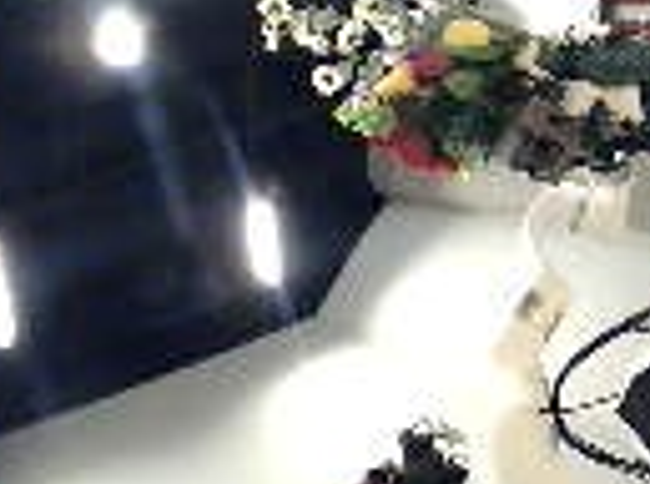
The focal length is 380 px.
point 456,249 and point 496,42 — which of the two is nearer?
point 496,42

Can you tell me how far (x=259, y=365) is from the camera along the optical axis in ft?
9.64

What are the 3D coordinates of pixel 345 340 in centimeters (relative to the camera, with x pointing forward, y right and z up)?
(317.0, 13.7, -79.9)

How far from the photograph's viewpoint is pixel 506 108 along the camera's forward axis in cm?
32.7

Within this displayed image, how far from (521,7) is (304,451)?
4.79 metres

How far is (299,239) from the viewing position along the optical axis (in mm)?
3475

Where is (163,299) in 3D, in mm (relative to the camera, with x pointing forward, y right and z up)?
(2801, -1166, -406)

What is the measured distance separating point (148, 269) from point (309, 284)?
1458 millimetres

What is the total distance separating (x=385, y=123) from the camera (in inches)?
13.77

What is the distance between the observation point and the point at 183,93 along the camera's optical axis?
2558 mm

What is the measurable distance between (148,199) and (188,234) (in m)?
0.38

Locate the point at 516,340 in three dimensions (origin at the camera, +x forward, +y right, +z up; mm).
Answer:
(488, 260, -146)

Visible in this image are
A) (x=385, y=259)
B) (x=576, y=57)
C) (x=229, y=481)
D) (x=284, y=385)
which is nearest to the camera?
(x=576, y=57)

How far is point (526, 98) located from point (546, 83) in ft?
0.10

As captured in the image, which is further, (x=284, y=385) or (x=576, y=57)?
(x=284, y=385)

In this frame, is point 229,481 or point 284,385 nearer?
point 229,481

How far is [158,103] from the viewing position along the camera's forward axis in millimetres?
2471

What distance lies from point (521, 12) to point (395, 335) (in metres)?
3.87

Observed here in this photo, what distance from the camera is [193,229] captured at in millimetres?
2849

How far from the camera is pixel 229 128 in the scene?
2.84 meters

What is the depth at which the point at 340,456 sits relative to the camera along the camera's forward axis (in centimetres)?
188.1

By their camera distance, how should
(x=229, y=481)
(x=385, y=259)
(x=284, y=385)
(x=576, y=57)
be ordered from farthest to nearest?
(x=385, y=259), (x=284, y=385), (x=229, y=481), (x=576, y=57)

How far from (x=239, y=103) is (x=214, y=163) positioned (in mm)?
471
